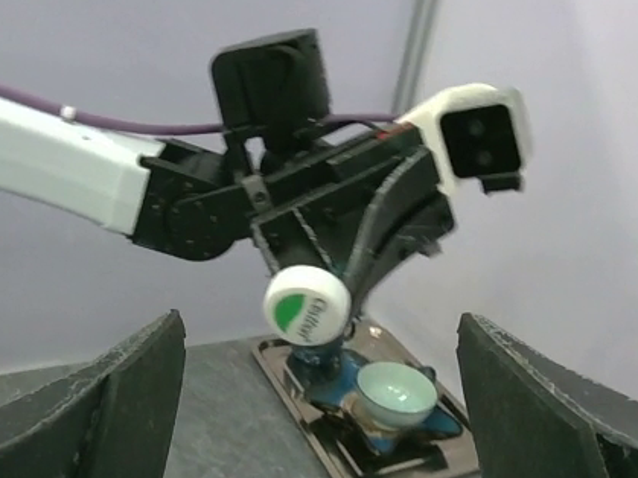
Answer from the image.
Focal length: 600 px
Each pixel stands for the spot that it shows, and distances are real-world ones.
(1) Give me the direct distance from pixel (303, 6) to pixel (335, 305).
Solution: approx. 73.2 centimetres
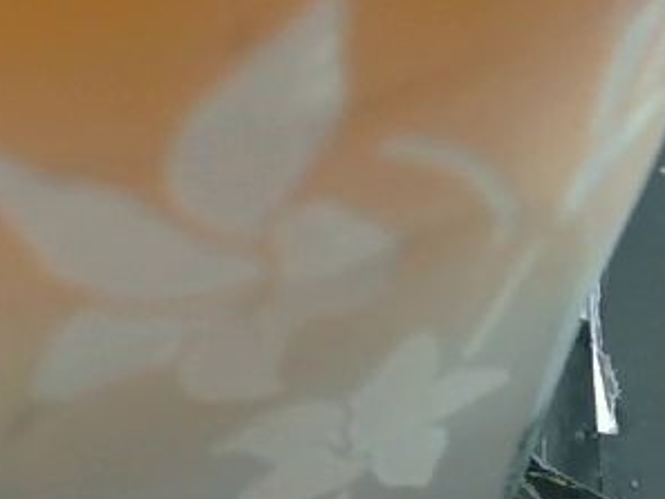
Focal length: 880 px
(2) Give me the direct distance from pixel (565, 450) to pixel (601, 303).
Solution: approx. 6.4 centimetres
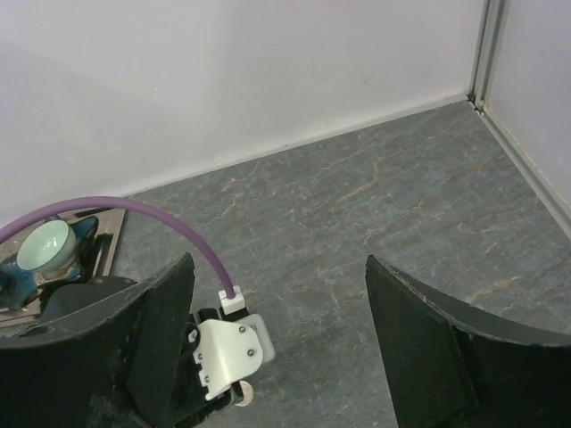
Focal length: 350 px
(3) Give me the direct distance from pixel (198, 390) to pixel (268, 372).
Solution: approx. 19.3 centimetres
